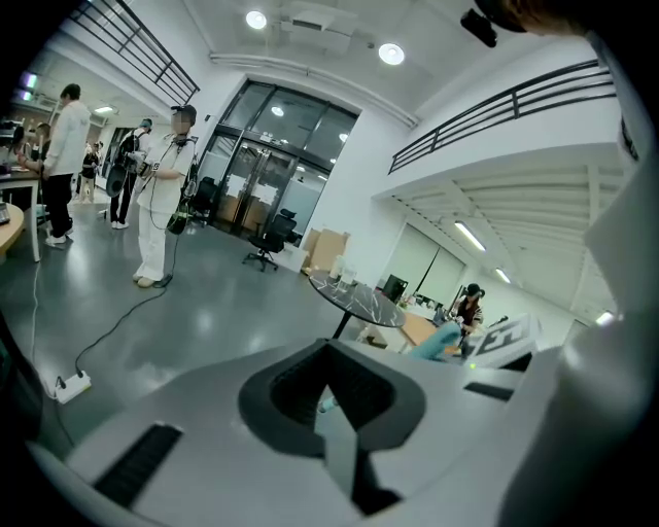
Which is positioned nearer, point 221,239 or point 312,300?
point 312,300

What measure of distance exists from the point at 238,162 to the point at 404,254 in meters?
5.035

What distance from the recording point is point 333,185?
347.0 cm

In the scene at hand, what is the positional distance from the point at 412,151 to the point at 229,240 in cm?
432.2

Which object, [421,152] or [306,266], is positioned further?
[306,266]

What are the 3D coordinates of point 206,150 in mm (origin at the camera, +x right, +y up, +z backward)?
(-3033, 2784, -2711)

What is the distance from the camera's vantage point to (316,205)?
356.9cm

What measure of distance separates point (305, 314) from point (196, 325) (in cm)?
121.3

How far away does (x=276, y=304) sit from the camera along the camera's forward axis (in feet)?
5.996

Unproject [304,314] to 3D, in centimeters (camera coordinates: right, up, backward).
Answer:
(-32.1, -64.5, -189.4)

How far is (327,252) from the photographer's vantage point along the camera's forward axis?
12.374ft

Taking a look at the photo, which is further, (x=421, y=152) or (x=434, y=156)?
(x=421, y=152)

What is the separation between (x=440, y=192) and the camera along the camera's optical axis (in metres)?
2.250

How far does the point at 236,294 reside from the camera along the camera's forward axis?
160.2 centimetres

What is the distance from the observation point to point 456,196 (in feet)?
6.198

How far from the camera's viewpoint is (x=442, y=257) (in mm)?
4327

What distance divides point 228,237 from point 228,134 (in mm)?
2604
